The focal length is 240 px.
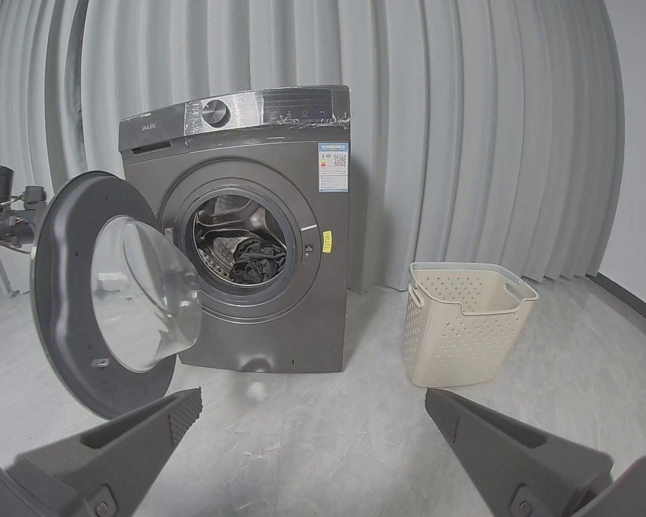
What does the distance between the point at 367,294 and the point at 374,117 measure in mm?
864

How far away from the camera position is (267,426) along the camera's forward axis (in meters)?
0.58

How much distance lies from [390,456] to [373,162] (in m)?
1.08

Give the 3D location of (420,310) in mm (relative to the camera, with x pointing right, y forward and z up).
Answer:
(282, 664, -149)

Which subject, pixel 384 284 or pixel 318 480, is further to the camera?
pixel 384 284

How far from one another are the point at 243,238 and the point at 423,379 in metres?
0.79

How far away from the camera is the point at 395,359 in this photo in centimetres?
83.8

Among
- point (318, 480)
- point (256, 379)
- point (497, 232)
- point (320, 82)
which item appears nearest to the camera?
point (318, 480)

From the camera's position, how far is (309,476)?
0.45 meters

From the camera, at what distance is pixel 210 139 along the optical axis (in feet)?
1.59

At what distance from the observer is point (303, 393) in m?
0.70

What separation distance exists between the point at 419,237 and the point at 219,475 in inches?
49.80

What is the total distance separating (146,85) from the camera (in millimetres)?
805

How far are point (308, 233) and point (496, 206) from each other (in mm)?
1153

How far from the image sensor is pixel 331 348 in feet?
2.36

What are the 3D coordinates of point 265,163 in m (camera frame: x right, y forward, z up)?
(-0.127, 0.517, 0.215)

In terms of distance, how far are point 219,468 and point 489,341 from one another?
829 millimetres

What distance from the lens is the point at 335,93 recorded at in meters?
0.47

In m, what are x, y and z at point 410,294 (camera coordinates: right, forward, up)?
(0.276, 0.735, -0.110)

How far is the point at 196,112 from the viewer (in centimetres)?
46.3

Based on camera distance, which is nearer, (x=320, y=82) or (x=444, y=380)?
(x=444, y=380)

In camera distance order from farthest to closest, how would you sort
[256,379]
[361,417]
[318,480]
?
1. [256,379]
2. [361,417]
3. [318,480]

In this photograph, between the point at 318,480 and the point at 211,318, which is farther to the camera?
the point at 211,318
